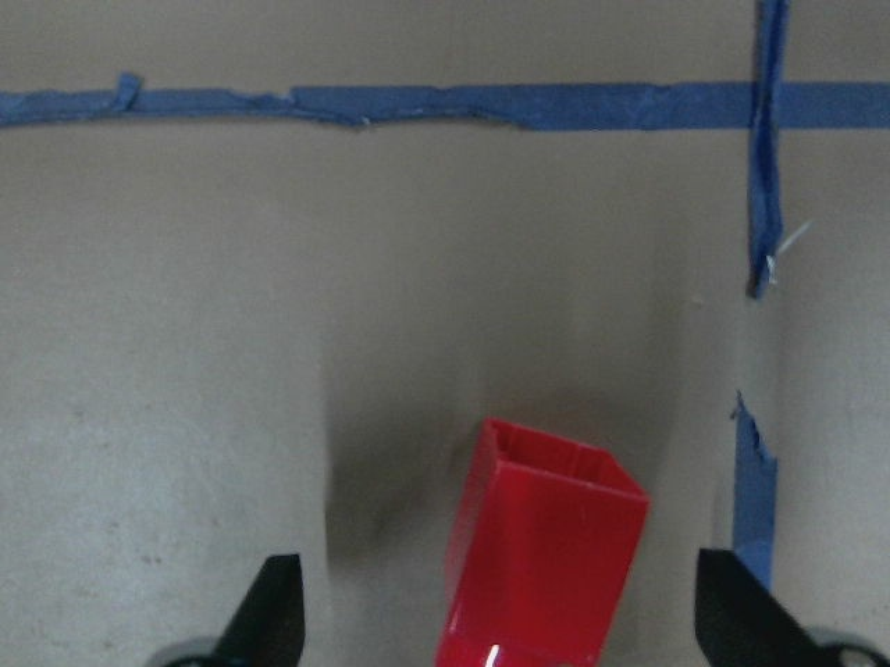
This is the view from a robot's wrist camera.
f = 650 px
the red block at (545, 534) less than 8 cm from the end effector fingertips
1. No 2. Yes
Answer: 2.
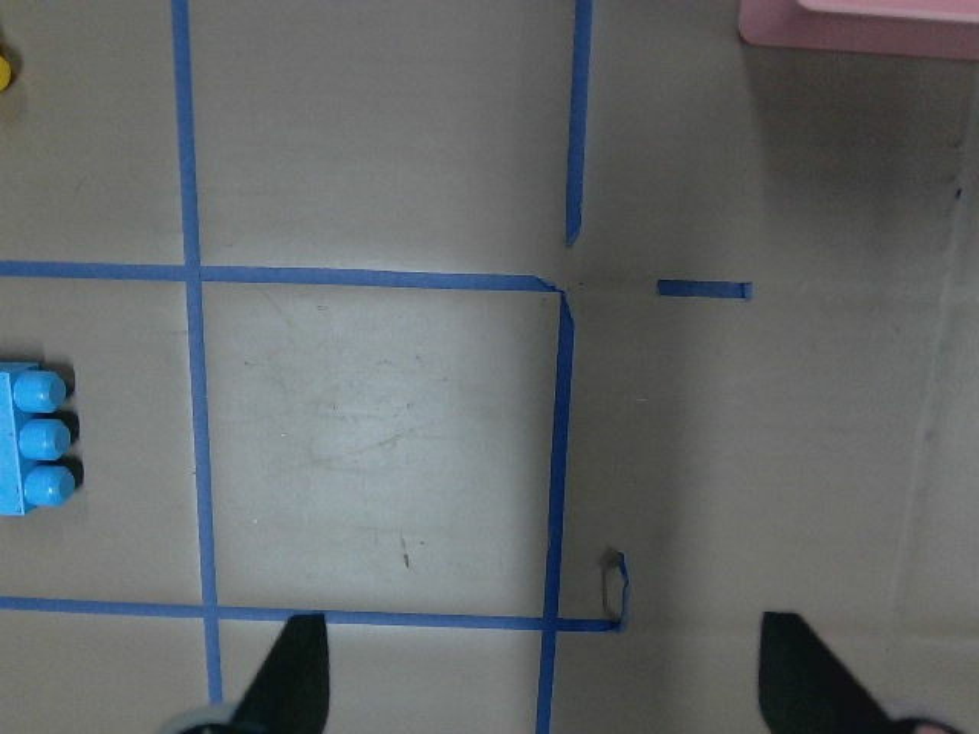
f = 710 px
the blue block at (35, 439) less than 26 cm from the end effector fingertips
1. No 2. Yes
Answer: 1.
